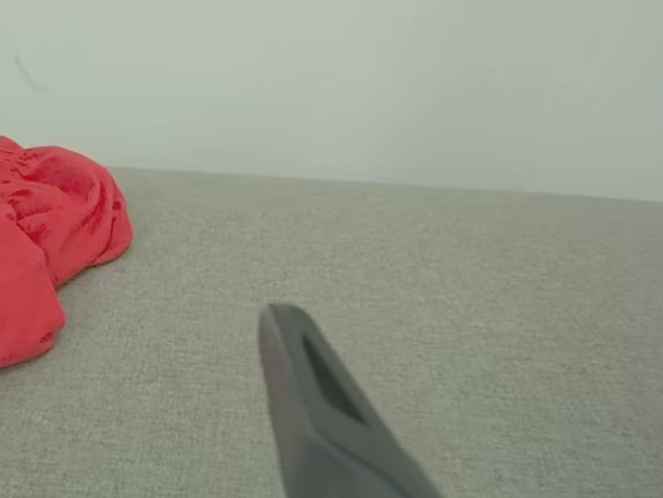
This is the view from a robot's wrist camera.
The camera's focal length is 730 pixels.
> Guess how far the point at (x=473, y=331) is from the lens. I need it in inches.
14.0
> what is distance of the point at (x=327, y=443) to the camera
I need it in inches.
3.2
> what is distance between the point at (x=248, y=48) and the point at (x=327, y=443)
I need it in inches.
23.4
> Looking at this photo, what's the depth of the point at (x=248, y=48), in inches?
25.1
